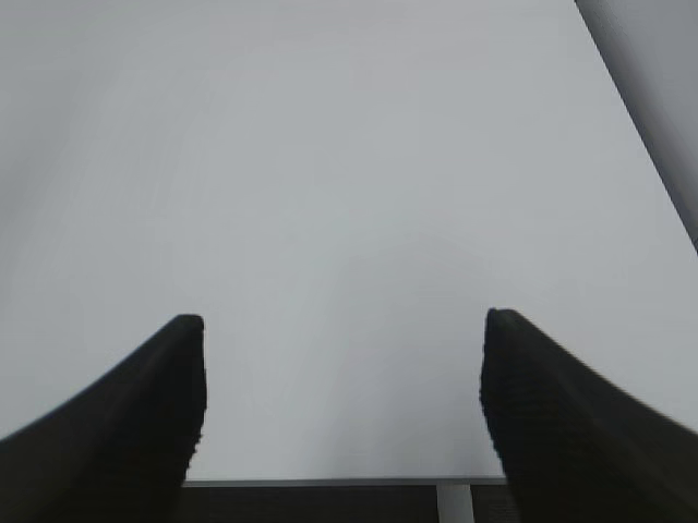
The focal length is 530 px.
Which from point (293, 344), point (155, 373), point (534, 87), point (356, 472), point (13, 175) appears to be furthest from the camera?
point (534, 87)

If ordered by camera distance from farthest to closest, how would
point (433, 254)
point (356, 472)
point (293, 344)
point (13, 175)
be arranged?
point (13, 175) > point (433, 254) > point (293, 344) > point (356, 472)

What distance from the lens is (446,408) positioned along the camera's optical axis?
36.2 centimetres

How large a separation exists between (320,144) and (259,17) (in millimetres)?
245

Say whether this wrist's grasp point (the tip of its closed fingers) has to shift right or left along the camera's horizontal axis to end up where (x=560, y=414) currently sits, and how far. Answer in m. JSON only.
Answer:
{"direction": "right", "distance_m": 0.034}

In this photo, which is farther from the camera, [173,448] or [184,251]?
[184,251]

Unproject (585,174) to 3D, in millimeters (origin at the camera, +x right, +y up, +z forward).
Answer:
(212, 60, 488)

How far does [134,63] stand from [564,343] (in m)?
0.53

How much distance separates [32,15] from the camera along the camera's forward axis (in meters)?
0.68

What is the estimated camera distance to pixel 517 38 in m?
0.62

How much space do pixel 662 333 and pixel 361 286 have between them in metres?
0.22

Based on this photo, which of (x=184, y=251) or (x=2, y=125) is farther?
(x=2, y=125)

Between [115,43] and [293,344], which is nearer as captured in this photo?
[293,344]

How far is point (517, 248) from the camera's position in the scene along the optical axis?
17.31 inches

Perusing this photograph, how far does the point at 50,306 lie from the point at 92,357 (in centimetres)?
6.3

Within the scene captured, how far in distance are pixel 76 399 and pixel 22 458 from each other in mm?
16

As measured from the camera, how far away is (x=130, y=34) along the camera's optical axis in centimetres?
65.0

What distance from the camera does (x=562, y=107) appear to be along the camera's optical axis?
1.791 ft

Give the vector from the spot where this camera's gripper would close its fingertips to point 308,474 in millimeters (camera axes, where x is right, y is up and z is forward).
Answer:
(-26, -122, 218)

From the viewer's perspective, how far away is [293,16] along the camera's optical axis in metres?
0.66

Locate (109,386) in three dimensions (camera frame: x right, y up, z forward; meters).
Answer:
(-0.039, -0.023, 0.087)

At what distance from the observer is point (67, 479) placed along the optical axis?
64mm

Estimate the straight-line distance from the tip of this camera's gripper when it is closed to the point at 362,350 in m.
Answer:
0.27

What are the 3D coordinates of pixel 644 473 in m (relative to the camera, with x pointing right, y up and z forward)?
(0.034, -0.027, 0.064)

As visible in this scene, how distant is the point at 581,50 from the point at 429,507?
50.2 centimetres

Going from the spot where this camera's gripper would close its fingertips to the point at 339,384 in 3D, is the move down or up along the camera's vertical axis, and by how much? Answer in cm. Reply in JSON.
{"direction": "down", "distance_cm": 7.4}

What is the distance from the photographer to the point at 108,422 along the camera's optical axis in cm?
7.7
